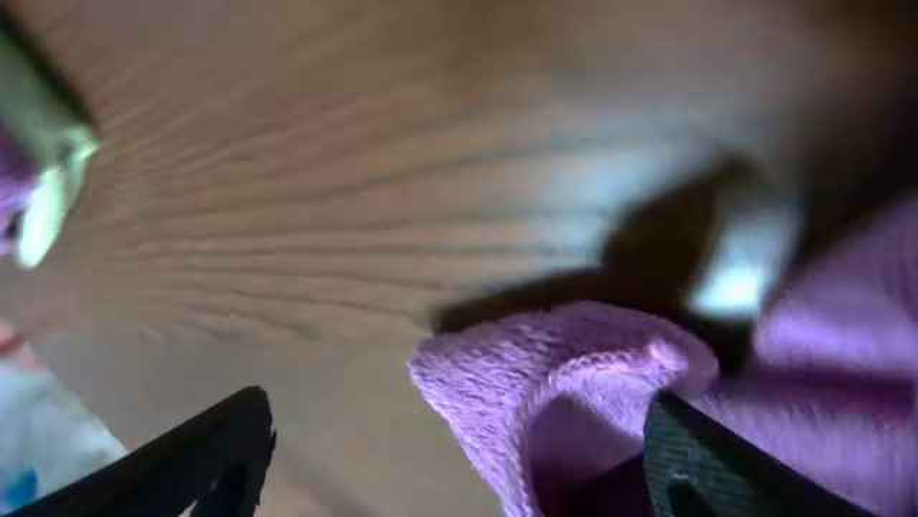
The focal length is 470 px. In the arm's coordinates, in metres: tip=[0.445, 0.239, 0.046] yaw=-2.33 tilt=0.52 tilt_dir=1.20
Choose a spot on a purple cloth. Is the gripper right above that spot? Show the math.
Purple cloth: at (591, 359)
Spot straight below the gripper: (545, 278)
Gap right in the image ≈ 0.020 m
Gap up in the image ≈ 0.002 m
Image right, in the arm's axes = (cos(yaw), sin(yaw)) = (cos(-2.33), sin(-2.33)) = (-0.688, -0.725)
Image up, in the arm's axes = (-sin(yaw), cos(yaw)) = (0.725, -0.688)
Move = gap right × image right + gap up × image up = 0.020 × (-0.688, -0.725) + 0.002 × (0.725, -0.688) = (-0.012, -0.016) m
New position = tip + move = (0.445, 0.239) + (-0.012, -0.016) = (0.433, 0.223) m
Length of the move = √((-0.012)² + (-0.016)²) = 0.02000 m
Lined up (within 0.02 m)? 0.02000 ≥ 0.02, so no
